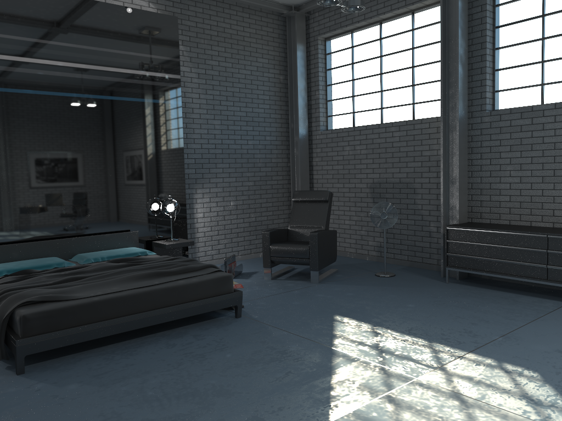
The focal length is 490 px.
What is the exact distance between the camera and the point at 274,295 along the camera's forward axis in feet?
17.6

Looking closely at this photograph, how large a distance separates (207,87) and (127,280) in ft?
12.3

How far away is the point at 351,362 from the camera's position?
3.45 m

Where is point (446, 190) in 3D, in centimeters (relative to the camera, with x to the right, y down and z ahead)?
(203, -25, 598)

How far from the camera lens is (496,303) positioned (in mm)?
4827

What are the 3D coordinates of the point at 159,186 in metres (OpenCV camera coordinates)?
(-1.62, -0.32, 6.53)

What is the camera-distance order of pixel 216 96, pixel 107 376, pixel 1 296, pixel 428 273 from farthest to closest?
pixel 216 96, pixel 428 273, pixel 1 296, pixel 107 376

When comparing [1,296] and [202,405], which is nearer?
[202,405]

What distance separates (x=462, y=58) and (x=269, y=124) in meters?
3.19

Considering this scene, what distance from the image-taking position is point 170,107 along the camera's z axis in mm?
6583

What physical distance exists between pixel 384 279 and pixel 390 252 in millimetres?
1040

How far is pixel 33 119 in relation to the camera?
5.51 m

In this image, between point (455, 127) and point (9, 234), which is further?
point (455, 127)

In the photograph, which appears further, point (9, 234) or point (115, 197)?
point (115, 197)

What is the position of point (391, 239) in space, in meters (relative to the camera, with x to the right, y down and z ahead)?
(1.58, 0.41, 6.97)

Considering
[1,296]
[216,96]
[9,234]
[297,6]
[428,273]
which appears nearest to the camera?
[1,296]

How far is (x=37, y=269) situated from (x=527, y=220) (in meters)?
5.21

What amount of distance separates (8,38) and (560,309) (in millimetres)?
6312

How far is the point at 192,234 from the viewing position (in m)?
7.05

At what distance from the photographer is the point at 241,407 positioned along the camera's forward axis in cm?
284

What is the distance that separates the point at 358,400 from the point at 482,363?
3.50 feet

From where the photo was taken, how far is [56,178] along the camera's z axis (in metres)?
5.69

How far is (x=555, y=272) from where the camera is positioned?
4801 mm
